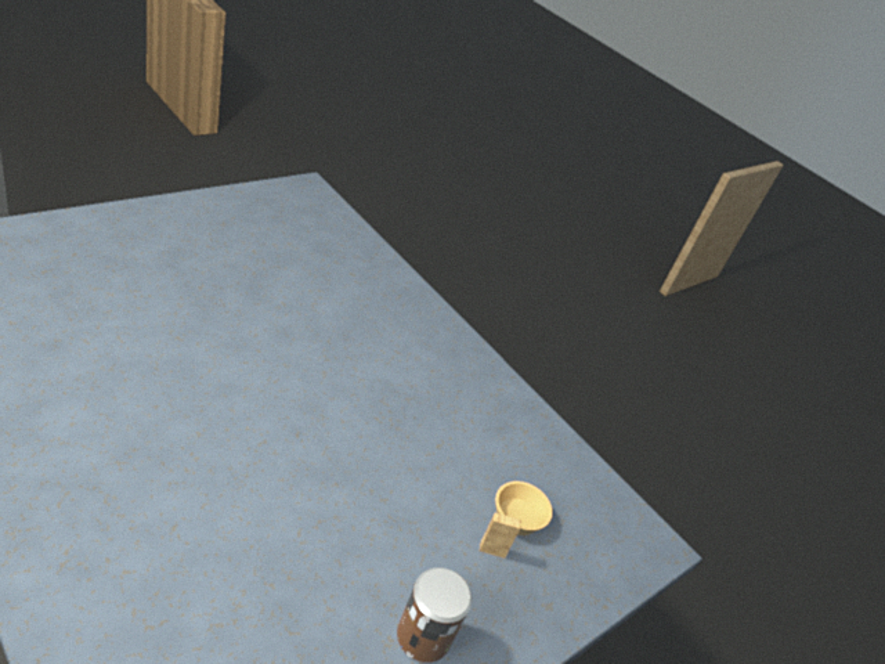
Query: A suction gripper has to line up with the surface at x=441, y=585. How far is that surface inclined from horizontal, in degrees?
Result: 0
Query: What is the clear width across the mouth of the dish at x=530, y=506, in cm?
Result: 8.2
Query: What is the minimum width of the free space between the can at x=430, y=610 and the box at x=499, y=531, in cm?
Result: 12.9
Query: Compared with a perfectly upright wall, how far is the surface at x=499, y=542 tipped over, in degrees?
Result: 0
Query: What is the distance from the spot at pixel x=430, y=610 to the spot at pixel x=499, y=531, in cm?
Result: 21.0
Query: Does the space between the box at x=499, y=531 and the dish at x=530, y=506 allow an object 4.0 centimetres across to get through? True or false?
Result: false
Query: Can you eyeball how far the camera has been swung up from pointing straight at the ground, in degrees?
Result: 52
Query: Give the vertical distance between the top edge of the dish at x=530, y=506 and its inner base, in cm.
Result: 2.6
